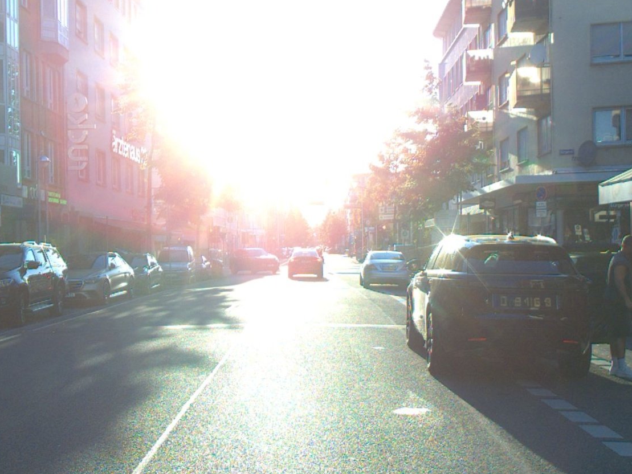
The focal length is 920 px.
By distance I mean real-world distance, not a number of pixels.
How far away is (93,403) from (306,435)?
276cm

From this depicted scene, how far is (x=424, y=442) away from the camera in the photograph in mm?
7319

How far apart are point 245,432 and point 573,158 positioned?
3056 cm

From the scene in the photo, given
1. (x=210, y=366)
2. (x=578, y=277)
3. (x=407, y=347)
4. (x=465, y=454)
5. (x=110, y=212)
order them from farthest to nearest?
(x=110, y=212) > (x=407, y=347) > (x=210, y=366) > (x=578, y=277) > (x=465, y=454)

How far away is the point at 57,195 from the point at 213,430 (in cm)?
3028

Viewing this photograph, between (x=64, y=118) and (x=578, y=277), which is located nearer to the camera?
(x=578, y=277)

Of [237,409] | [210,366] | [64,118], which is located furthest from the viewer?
[64,118]

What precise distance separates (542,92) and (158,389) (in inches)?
1165

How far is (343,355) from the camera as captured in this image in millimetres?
12939

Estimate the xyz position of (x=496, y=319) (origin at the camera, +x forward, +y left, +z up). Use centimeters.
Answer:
(1077, -208, -92)

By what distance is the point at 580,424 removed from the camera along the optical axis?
8320mm

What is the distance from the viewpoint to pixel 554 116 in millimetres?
36387

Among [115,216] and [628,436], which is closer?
[628,436]

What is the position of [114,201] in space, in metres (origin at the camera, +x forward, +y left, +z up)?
(47.44, 10.52, 1.76)

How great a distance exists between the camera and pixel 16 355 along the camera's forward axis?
13980 mm

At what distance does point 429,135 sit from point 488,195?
22.6ft

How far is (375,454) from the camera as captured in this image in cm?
684

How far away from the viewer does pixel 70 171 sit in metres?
38.4

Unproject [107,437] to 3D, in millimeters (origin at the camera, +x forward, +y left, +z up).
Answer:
(7473, 1707, -1567)

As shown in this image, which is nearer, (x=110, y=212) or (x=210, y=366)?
(x=210, y=366)

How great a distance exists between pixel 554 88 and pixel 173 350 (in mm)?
26414

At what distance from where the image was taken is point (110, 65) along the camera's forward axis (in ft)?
155

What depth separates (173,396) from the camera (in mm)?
9463
